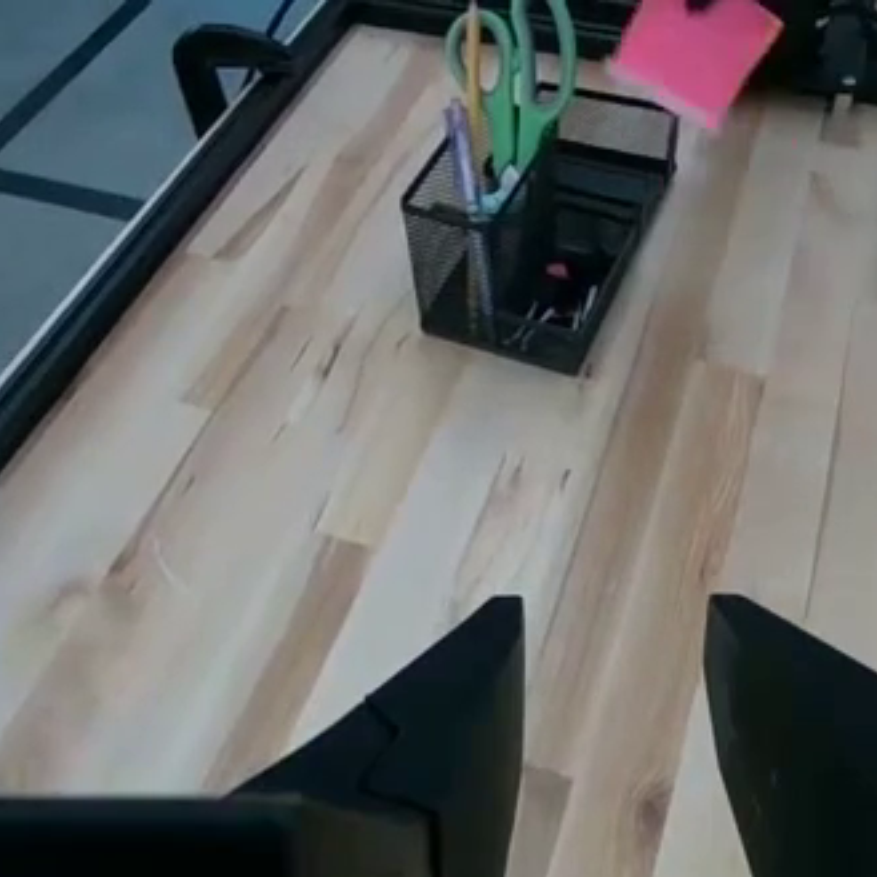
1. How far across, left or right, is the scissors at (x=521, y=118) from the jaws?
Left 2.3cm
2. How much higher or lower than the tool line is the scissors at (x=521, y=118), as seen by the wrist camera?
Up 8.5cm
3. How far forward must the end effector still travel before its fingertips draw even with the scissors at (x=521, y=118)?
42.5cm
